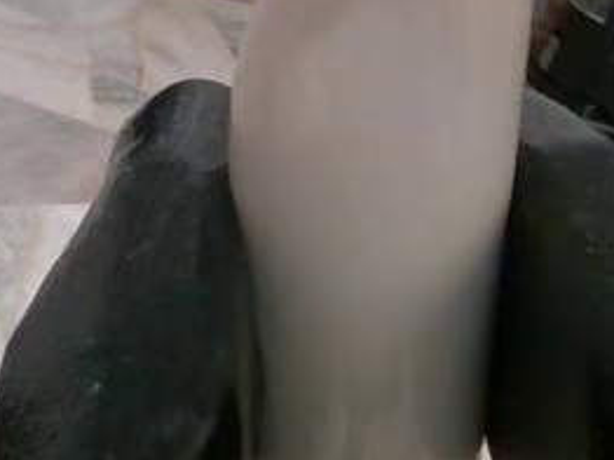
Distance of point <380, 437> from the lens, in cm? Just the number.

8.0

How long would a straight line from point <355, 12> to point <472, 249> be, in cm? Just the number.

2.0

Length of the straight line joining point <380, 437> and point <490, 390>, in cm? Just the number.

1.0

